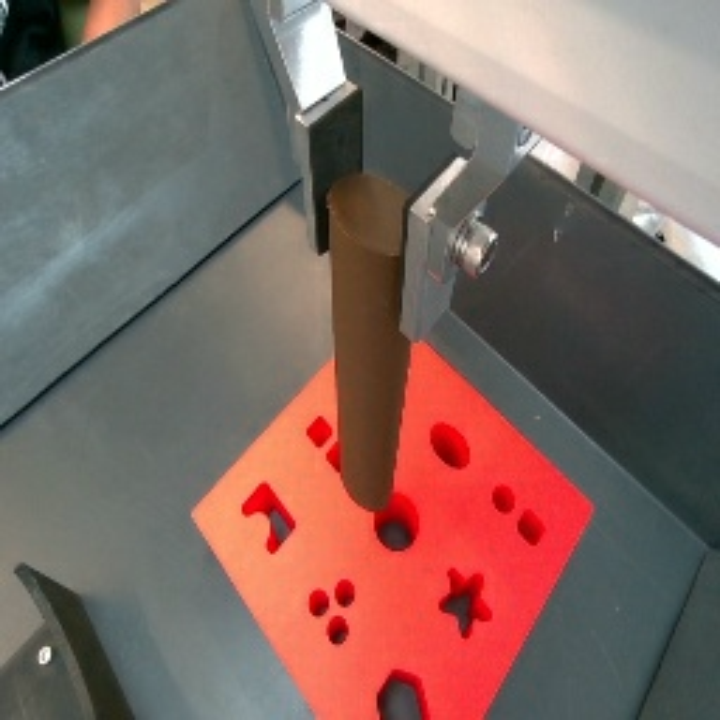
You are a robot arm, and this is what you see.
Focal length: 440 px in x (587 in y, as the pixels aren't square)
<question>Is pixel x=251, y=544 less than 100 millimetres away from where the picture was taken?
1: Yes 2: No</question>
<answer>2</answer>
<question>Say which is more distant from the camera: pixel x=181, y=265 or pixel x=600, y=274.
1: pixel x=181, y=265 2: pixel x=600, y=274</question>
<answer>1</answer>
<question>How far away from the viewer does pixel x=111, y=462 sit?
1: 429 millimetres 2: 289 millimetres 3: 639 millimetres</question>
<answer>1</answer>
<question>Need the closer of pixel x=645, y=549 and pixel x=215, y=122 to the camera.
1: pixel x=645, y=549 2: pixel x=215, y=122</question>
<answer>1</answer>
